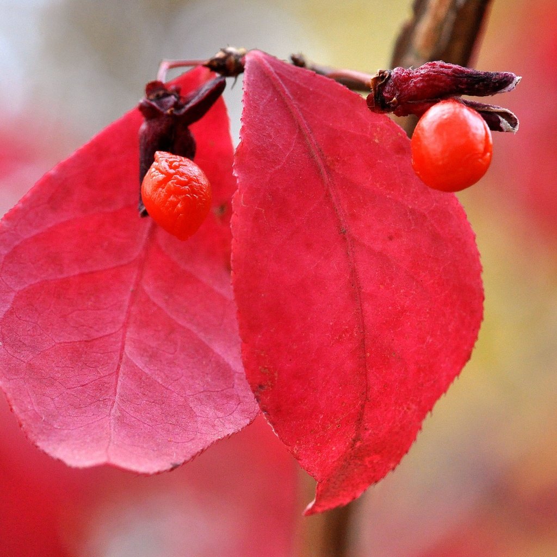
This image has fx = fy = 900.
What is the depth value of the berry with glossy skin seen at (450, 146)?
Somewhere near 2.4 in.

Determine the distance from the red leaf seen at (342, 279) to the thin stem seen at (336, 73).
Roughly 0.9 in in a straight line.

How far from the dark red seed pod seen at (439, 88) is the berry with glossy skin seen at (450, 146)?
It's about 0.2 in.

